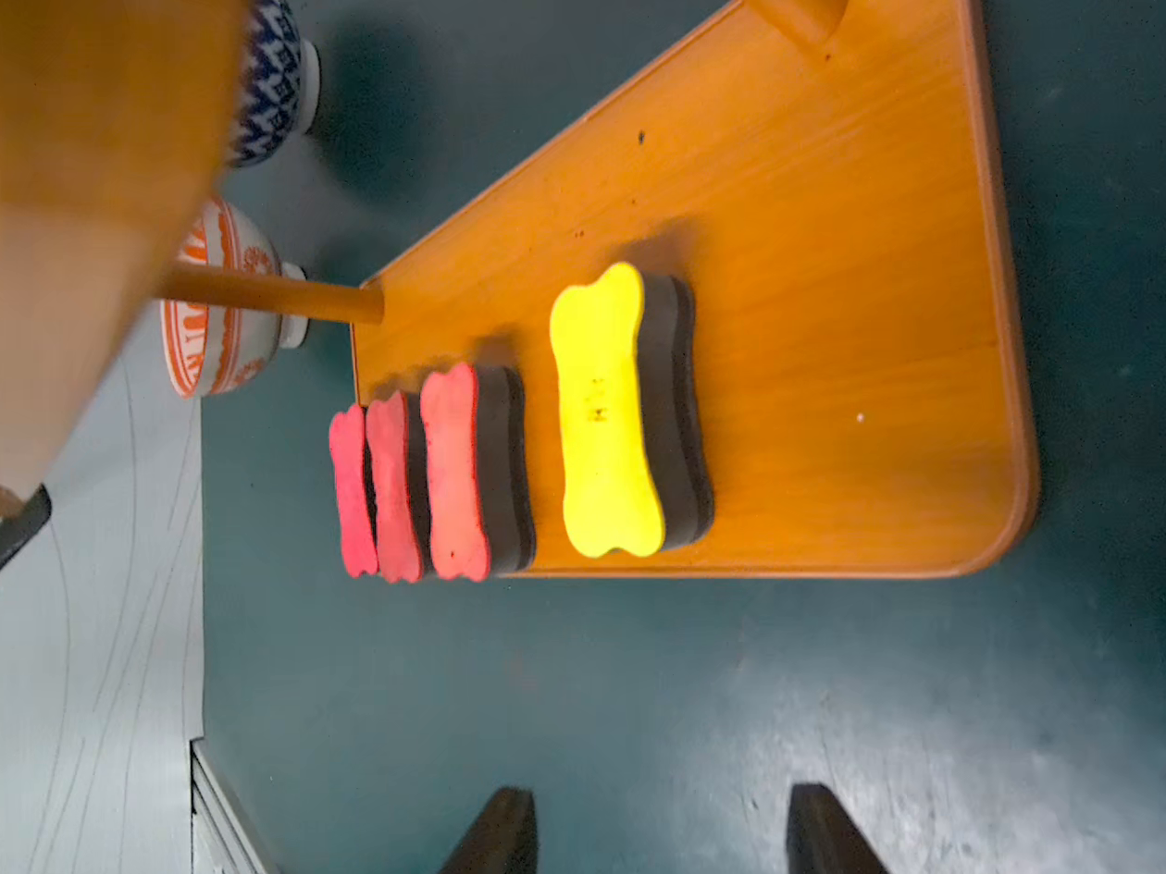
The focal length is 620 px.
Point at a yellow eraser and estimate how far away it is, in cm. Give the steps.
Position in the image: (610, 499)
Opposite edges: (594, 282), (616, 548)
Apparent span = sqrt((616 - 594)^2 + (548 - 282)^2) = 267 px
True span ≈ 6.7 cm
Distance = focal length * true span / apparent span = 620 * 6.7 / 267 = 15.6 cm
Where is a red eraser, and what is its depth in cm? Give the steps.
Position in the image: (351, 423)
Opposite edges: (345, 411), (359, 576)
Apparent span = sqrt((359 - 345)^2 + (576 - 411)^2) = 166 px
True span ≈ 6.8 cm
Distance = focal length * true span / apparent span = 620 * 6.8 / 166 = 25.4 cm
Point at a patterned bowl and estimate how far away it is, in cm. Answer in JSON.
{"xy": [221, 345], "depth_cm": 33.4}
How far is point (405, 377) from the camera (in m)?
0.28
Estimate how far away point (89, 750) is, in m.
0.57
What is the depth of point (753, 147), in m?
0.16
